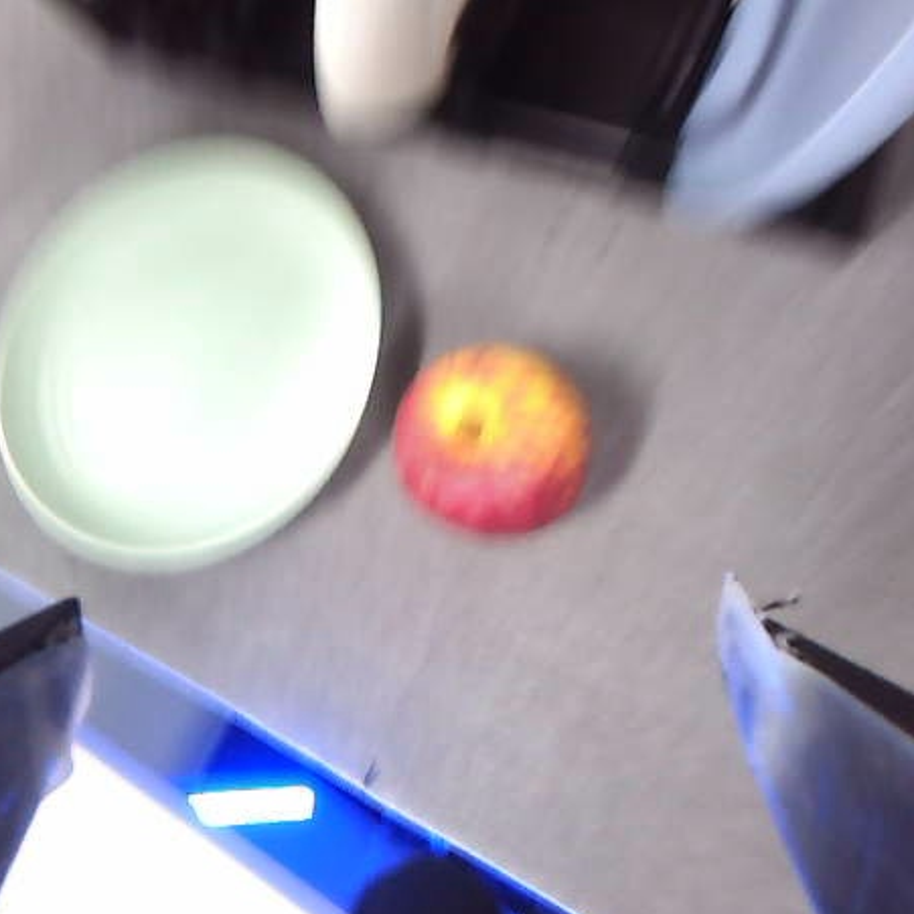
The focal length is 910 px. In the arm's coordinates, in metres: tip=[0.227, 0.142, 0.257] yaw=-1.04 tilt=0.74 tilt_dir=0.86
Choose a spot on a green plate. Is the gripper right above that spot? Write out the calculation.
Green plate: pixel (187, 335)
Spot straight below the gripper: (584, 705)
Gap right in the picture ≈ -0.186 m
Gap up in the picture ≈ 0.179 m
Picture right, in the arm's axes = (cos(yaw), sin(yaw)) = (cos(-1.04), sin(-1.04)) = (0.506, -0.862)
Picture up, in the arm's axes = (-sin(yaw), cos(yaw)) = (0.862, 0.506)
Move = gap right · picture right + gap up · picture up = -0.186 · (0.506, -0.862) + 0.179 · (0.862, 0.506) = (0.060, 0.251) m
Target = tip + move = (0.227, 0.142) + (0.060, 0.251) = (0.287, 0.393) m
Length of the move = √(0.060² + 0.251²) = 0.258 m
Lined up (within 0.02 m)? 0.258 ≥ 0.02, so no
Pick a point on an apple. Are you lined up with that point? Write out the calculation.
Apple: pixel (493, 422)
Spot straight below the gripper: (584, 705)
Gap right in the picture ≈ -0.021 m
Gap up in the picture ≈ 0.097 m
Picture right, in the arm's axes = (cos(yaw), sin(yaw)) = (cos(-1.04), sin(-1.04)) = (0.506, -0.862)
Picture up, in the arm's axes = (-sin(yaw), cos(yaw)) = (0.862, 0.506)
Move = gap right · picture right + gap up · picture up = -0.021 · (0.506, -0.862) + 0.097 · (0.862, 0.506) = (0.073, 0.067) m
Target = tip + move = (0.227, 0.142) + (0.073, 0.067) = (0.300, 0.209) m
Length of the move = √(0.073² + 0.067²) = 0.099 m
Lined up (within 0.02 m)? 0.099 ≥ 0.02, so no
